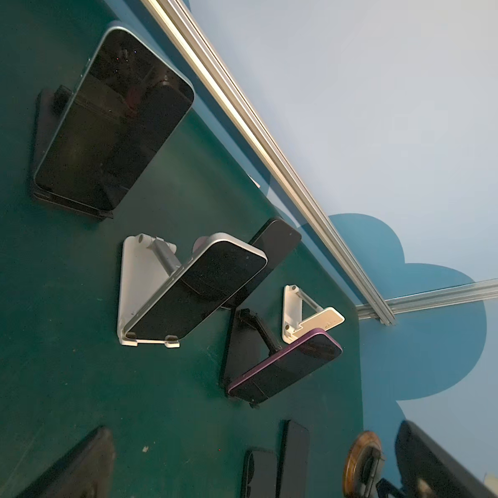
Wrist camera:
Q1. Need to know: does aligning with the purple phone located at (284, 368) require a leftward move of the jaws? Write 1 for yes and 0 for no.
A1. 0

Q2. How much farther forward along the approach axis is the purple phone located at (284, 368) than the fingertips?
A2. 19.9 centimeters

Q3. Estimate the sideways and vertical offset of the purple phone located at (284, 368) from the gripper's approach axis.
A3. 3.8 centimeters to the right and 16.6 centimeters down

